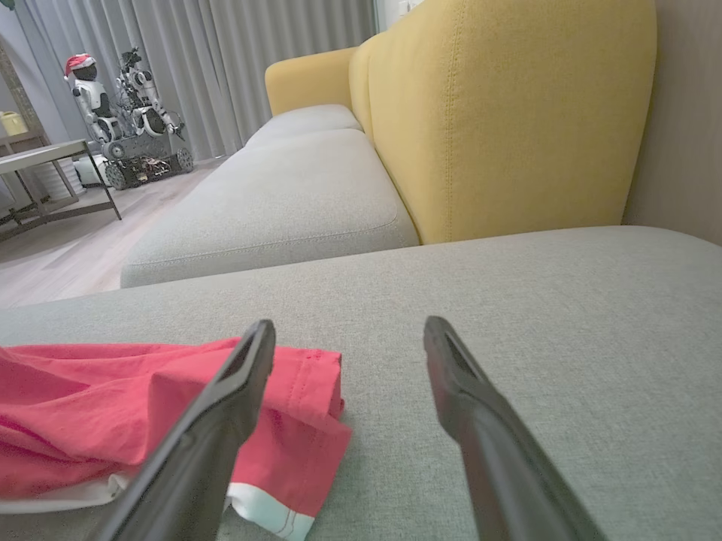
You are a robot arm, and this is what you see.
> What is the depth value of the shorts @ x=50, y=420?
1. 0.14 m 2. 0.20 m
2. 0.20 m
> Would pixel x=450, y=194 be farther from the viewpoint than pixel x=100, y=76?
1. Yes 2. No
2. No
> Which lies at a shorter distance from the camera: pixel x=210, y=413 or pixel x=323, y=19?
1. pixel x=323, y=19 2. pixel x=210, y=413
2. pixel x=210, y=413
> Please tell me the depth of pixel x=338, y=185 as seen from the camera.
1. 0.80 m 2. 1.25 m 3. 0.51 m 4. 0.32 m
1. 0.80 m
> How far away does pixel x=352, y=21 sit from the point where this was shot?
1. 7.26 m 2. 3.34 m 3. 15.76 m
2. 3.34 m
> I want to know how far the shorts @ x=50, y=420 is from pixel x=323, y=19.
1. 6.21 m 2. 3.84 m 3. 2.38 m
2. 3.84 m
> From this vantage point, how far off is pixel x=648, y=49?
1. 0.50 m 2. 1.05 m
1. 0.50 m
